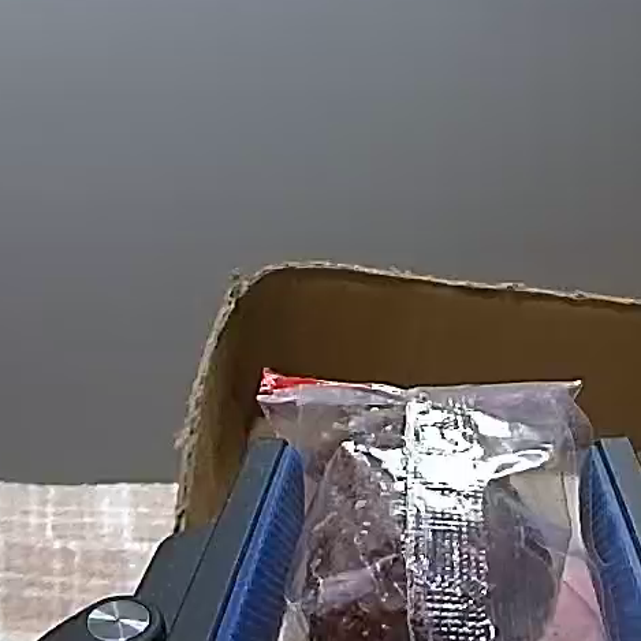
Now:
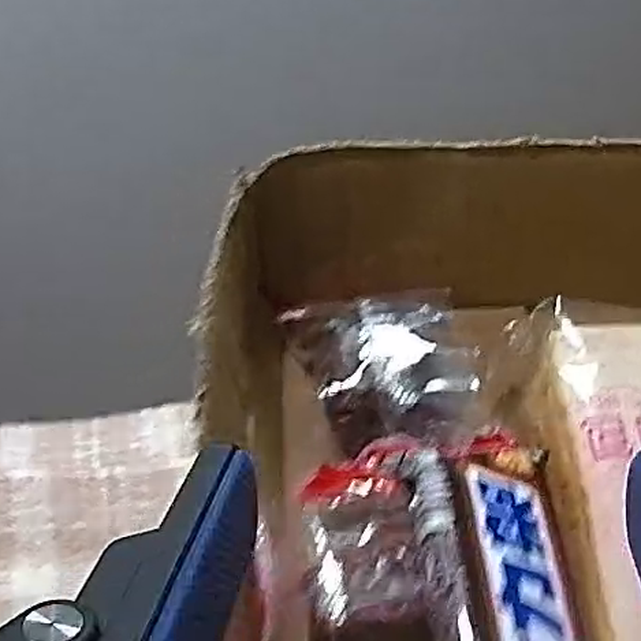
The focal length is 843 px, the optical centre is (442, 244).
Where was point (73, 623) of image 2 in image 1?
on the gripper
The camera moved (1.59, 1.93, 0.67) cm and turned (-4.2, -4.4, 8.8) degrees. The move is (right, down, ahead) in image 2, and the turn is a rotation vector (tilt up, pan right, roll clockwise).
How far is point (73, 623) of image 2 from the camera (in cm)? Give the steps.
In image 1: it moves with the camera, so can't triangulate
Estimated depth ≈ 7.5 cm
